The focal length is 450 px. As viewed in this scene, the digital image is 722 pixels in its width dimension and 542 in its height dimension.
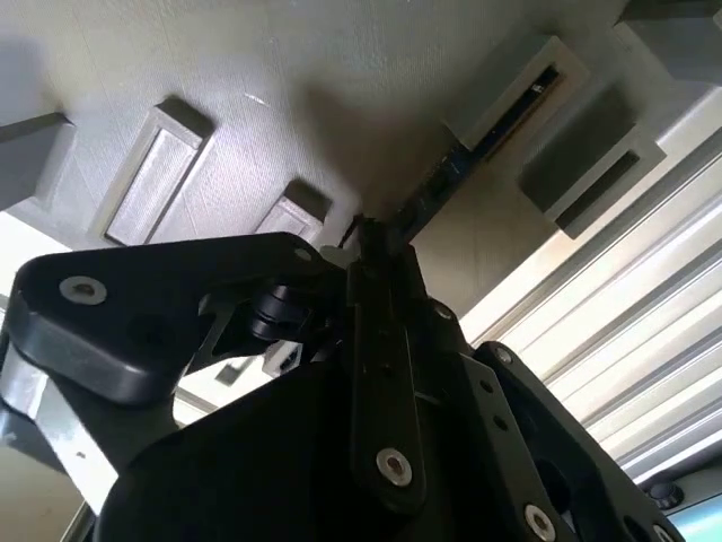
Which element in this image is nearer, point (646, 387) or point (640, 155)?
point (640, 155)

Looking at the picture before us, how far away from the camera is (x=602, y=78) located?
0.139m

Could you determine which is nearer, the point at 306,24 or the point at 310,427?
the point at 310,427

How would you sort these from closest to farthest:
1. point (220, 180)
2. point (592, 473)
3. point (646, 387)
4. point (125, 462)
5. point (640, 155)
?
1. point (125, 462)
2. point (592, 473)
3. point (640, 155)
4. point (220, 180)
5. point (646, 387)

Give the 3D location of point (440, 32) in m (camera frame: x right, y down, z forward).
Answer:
(0.024, -0.071, 0.133)

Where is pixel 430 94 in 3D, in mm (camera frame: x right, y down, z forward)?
(22, -56, 141)

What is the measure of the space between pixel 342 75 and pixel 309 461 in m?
0.114

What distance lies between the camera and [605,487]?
0.081m

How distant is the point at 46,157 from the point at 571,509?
18.1cm

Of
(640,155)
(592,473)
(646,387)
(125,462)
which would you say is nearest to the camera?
(125,462)

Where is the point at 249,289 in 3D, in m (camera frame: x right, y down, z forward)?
(-0.024, 0.004, 0.096)

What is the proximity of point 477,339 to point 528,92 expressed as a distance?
0.363 feet

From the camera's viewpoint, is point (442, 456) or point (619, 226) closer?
point (442, 456)

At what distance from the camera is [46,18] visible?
131 millimetres

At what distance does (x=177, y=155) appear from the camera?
0.146 meters

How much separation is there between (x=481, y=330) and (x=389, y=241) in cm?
7.5

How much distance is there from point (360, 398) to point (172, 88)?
0.391ft

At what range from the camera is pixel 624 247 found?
0.176m

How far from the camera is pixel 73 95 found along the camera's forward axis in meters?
0.141

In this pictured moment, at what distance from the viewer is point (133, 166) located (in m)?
0.144

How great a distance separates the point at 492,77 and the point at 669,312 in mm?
132

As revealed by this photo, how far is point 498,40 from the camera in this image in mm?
134

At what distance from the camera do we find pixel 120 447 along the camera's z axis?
6.1 centimetres
